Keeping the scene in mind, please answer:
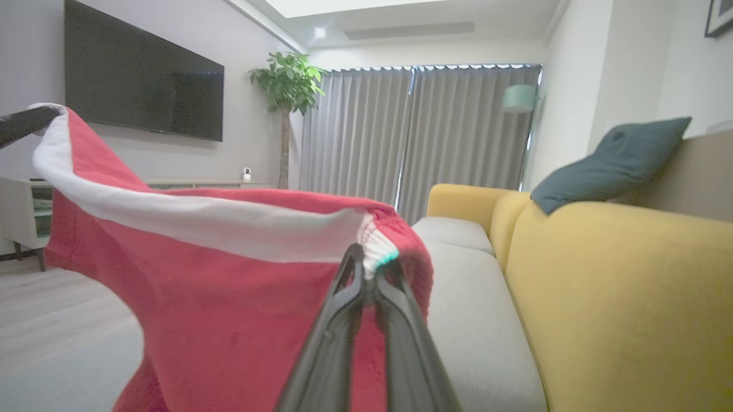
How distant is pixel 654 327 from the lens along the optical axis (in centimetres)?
35.7

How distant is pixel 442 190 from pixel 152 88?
8.321 feet

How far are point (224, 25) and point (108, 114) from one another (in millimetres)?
1415

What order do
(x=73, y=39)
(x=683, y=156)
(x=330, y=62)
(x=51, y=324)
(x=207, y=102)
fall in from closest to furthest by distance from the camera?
(x=683, y=156) < (x=51, y=324) < (x=73, y=39) < (x=207, y=102) < (x=330, y=62)

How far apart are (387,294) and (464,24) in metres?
3.784

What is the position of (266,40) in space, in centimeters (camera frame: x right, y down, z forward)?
(-112.1, -211.3, 309.9)

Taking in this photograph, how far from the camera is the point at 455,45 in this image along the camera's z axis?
3.274 m

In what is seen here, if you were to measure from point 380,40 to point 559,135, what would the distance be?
257.7 centimetres

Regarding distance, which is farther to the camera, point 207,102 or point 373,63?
point 373,63

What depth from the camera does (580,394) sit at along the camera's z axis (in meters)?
0.444

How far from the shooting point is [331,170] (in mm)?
4030

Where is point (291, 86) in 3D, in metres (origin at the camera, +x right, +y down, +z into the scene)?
(-0.853, -1.606, 3.154)

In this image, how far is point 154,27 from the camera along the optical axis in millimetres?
2039

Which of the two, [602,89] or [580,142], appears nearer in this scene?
[602,89]

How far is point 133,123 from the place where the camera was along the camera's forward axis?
199.2cm

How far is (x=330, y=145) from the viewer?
398.0 centimetres

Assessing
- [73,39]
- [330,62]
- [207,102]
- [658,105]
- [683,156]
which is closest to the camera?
[683,156]

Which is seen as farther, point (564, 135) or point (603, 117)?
point (564, 135)

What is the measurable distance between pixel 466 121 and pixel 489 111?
0.882ft

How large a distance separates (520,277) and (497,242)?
2.411ft

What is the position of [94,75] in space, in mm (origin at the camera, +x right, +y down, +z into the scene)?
(-1757, -994, 1722)

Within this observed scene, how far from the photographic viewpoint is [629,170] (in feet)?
2.657

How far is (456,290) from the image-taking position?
34.16 inches
